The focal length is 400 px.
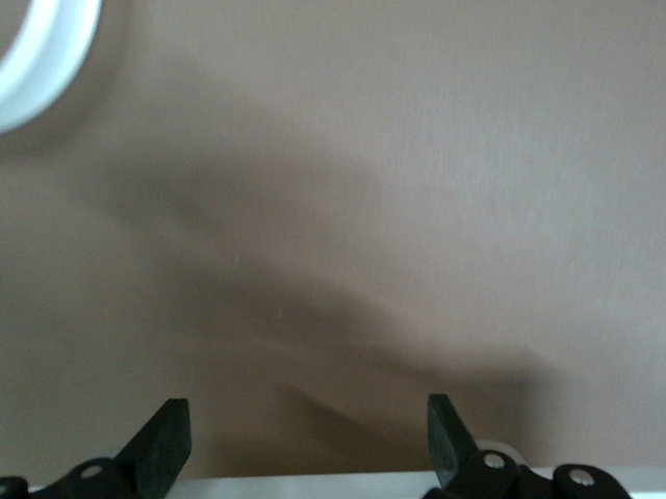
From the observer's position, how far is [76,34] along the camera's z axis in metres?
0.16

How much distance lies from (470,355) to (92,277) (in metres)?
0.19

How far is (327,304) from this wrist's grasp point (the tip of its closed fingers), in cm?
4.9

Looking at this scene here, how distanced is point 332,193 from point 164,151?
0.250 ft

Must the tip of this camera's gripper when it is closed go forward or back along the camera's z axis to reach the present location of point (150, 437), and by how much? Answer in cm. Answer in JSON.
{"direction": "back", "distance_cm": 4.2}

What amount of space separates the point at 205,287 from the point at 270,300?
0.03m

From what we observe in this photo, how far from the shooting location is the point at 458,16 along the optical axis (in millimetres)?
163

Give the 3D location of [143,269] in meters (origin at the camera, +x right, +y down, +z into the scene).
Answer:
(-0.092, 0.008, 0.191)

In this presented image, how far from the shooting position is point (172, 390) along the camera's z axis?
20.7 cm

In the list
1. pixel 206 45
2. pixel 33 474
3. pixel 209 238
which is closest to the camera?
pixel 206 45

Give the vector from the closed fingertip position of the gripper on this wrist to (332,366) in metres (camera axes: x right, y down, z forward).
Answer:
(0.008, -0.006, 0.038)

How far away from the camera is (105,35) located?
0.17 metres

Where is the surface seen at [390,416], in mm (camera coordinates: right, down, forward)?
(28, 84, 209)

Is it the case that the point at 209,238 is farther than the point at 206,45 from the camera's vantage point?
Yes

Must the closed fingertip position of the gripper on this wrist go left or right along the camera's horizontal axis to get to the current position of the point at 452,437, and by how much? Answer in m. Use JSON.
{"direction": "right", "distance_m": 0.045}

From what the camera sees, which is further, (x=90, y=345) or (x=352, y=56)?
(x=90, y=345)

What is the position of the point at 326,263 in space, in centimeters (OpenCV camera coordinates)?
(-0.5, 0.4, 18.9)

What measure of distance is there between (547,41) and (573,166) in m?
0.05

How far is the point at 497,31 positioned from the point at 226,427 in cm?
22.6

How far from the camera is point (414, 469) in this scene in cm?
21.6

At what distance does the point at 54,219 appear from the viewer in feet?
0.61

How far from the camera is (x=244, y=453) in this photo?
8.48 inches

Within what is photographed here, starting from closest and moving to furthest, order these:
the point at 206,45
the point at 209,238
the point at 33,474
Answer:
1. the point at 206,45
2. the point at 209,238
3. the point at 33,474

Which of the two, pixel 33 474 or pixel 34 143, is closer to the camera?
pixel 34 143

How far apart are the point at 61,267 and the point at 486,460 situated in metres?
0.20

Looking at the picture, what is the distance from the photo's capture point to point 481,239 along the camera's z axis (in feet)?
0.61

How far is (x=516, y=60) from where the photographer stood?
0.546 feet
